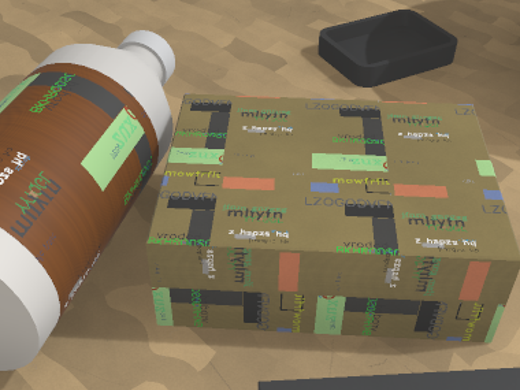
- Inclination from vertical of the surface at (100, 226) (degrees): 2
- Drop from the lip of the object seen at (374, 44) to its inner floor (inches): 0.4
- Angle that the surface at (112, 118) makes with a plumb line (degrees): 44
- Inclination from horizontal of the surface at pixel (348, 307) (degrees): 90
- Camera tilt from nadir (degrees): 50
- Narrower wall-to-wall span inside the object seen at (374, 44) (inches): 1.9
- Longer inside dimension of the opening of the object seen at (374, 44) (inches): 2.6
